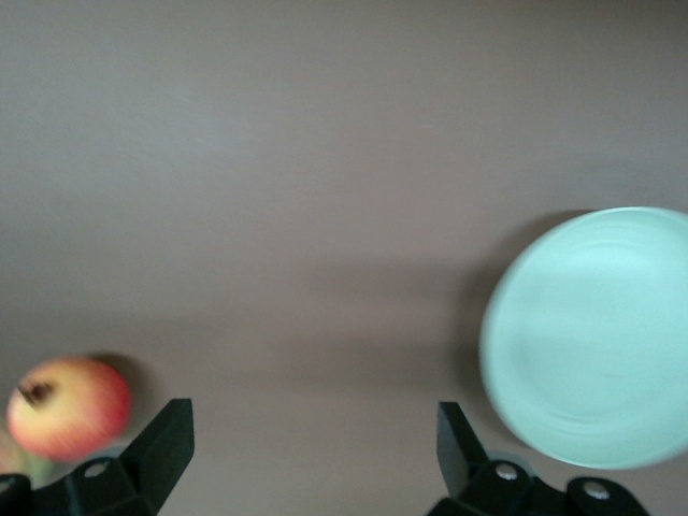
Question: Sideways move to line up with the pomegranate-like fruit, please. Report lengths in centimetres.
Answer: Left by 19.4 cm

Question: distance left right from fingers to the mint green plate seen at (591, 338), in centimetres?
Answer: Right by 22.8 cm

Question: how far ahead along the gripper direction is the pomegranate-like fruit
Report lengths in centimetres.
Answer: 13.4 cm

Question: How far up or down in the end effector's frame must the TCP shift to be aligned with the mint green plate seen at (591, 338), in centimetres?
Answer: Down by 3.2 cm

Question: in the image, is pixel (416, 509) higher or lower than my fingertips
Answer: Lower

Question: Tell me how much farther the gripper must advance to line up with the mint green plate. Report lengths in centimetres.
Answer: 19.5 cm

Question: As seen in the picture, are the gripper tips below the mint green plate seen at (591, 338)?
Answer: Yes

